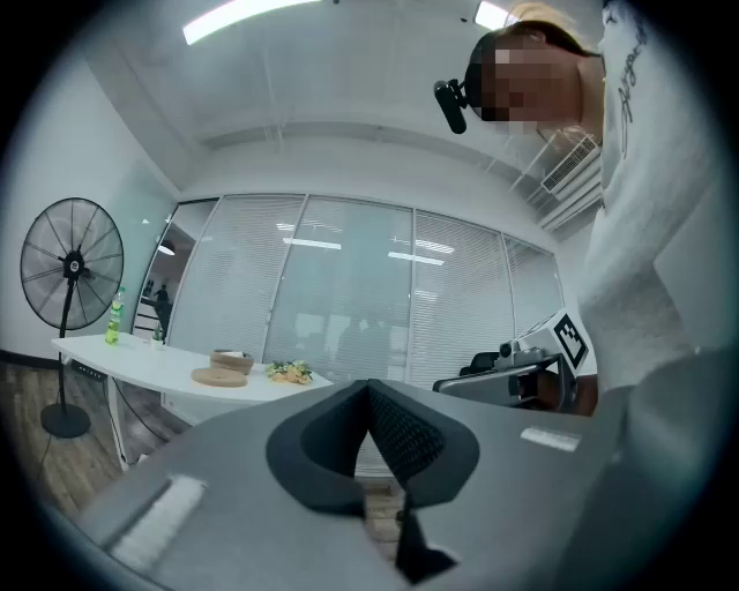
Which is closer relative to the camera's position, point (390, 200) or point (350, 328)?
point (350, 328)

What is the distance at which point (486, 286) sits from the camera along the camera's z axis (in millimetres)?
1481

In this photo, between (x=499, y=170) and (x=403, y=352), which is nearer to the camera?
(x=403, y=352)

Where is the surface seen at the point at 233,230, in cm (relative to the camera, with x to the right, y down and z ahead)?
(-136.2, -64.8, 142.2)

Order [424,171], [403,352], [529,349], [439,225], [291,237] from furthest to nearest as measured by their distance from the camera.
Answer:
1. [424,171]
2. [439,225]
3. [291,237]
4. [403,352]
5. [529,349]

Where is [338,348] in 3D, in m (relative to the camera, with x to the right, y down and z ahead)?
(-0.227, 0.389, 1.228)

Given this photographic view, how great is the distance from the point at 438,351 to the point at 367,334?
0.575 m

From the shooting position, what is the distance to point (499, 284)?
1.505 metres

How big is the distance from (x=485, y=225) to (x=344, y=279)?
5.409 ft

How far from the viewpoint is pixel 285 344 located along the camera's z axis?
3.923ft

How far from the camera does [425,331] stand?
1.313 metres

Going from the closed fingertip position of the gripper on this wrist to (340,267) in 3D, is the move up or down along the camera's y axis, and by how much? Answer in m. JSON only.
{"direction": "up", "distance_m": 0.279}

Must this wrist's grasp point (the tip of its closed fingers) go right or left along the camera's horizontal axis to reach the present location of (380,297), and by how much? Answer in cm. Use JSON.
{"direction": "right", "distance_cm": 7.3}

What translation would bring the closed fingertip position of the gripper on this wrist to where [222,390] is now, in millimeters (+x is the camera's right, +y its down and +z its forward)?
(-503, 269, 324)

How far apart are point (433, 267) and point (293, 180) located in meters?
1.702

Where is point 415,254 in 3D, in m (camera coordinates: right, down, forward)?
(0.397, -0.357, 1.485)

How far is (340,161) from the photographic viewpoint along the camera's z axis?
5.630 ft

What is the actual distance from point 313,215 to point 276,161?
42.97 inches

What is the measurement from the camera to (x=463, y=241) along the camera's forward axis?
5.214 ft

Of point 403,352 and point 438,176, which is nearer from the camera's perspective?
point 403,352

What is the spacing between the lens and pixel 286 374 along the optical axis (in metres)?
0.739

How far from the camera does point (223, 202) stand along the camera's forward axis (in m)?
1.501

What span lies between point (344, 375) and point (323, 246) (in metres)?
1.052

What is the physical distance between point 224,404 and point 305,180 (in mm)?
1990

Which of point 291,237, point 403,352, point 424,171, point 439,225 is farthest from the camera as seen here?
point 424,171

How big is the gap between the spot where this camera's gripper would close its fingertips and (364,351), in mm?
1186

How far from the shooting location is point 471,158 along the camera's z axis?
1871 mm
